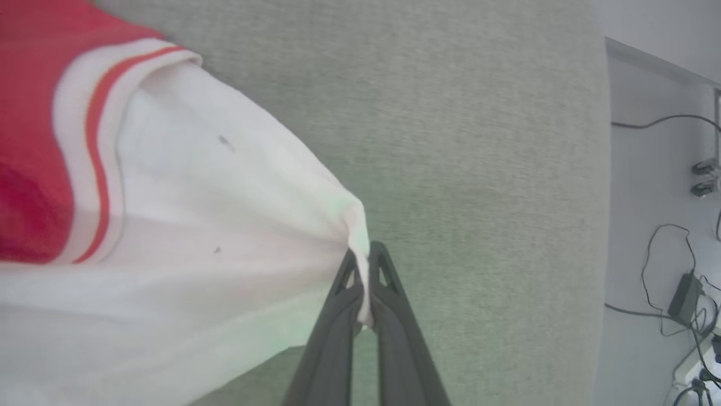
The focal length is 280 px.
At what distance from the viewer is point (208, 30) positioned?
5.64 inches

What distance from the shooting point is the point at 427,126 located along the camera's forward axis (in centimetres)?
15.2

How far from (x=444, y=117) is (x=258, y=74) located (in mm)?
103

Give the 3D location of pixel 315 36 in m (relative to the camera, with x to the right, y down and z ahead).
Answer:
(-0.025, -0.093, 0.157)

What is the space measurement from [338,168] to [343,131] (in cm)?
2.1

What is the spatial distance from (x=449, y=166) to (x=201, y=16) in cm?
15.2

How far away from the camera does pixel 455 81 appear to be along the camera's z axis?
0.153 m

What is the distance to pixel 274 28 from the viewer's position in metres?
0.152

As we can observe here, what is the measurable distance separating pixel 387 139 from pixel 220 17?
110 millimetres

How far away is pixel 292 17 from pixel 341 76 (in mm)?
43

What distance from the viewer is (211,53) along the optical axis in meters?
0.144

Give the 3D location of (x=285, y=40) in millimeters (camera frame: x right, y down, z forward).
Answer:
(-41, -89, 154)

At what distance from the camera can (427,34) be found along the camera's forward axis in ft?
0.505

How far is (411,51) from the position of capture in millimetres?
155

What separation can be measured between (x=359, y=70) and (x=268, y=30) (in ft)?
0.175

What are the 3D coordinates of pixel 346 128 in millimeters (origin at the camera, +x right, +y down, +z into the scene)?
(-7, -41, 157)

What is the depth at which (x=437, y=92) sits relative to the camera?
153mm

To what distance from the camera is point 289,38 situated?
0.154m
